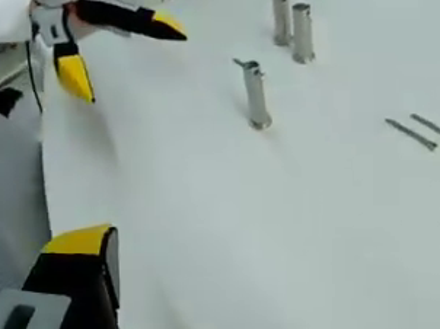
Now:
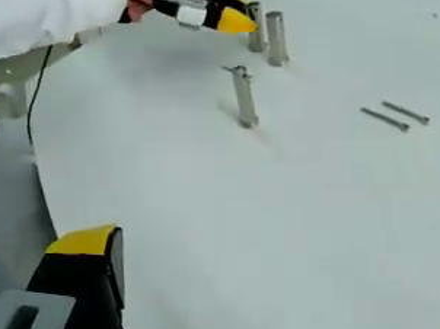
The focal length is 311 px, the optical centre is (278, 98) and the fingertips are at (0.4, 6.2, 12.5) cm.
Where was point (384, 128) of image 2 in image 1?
[409, 143]
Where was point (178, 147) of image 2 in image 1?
[182, 143]
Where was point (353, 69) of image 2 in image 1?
[382, 72]
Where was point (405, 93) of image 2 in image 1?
[436, 105]
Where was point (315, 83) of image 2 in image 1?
[339, 84]
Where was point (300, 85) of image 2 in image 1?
[323, 85]
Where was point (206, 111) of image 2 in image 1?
[219, 106]
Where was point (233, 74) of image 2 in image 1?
[245, 70]
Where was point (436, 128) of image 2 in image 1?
out of view
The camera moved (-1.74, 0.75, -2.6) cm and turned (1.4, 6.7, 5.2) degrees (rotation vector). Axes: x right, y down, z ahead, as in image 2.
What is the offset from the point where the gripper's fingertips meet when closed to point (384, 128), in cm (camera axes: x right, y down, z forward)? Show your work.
Same point in image 1: (409, 143)
Lens distortion: too large to triangulate
Estimated depth ≈ 27.8 cm
Right of the camera ≈ 9.9 cm
Down from the camera ≈ 2.8 cm
From the fingertips = (right, down, depth) - fingertips = (9.9, 2.8, 27.8) - (0.4, 6.2, 12.5) = (9.5, -3.4, 15.3) cm
Between the fingers? no
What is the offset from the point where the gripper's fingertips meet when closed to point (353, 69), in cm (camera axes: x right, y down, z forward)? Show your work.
Same point in image 1: (382, 72)
Lens distortion: too large to triangulate
Estimated depth ≈ 35.7 cm
Right of the camera ≈ 8.8 cm
Down from the camera ≈ -3.5 cm
From the fingertips = (right, down, depth) - fingertips = (8.8, -3.5, 35.7) - (0.4, 6.2, 12.5) = (8.4, -9.7, 23.2) cm
Between the fingers? no
